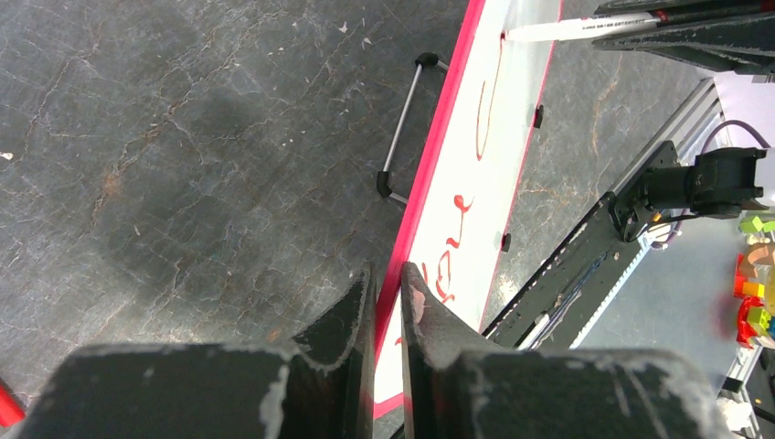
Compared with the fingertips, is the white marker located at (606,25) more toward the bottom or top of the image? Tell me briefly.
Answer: The white marker located at (606,25) is nearer the top of the image than the fingertips.
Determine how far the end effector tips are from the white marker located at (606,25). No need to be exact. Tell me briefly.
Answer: The gap is 7 inches.
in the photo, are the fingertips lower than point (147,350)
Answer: No.
